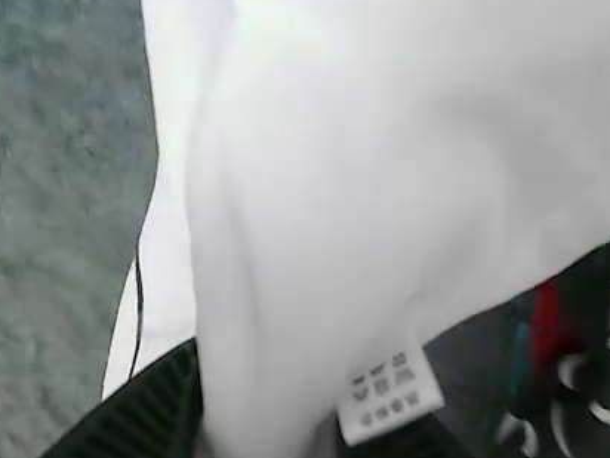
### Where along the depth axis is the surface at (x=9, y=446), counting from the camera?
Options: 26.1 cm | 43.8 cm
26.1 cm

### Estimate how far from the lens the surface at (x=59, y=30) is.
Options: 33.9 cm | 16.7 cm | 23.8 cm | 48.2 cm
23.8 cm

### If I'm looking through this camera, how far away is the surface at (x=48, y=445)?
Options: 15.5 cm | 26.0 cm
26.0 cm

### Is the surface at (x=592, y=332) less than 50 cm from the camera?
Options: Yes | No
Yes

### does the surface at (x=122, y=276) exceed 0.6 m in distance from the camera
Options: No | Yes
No

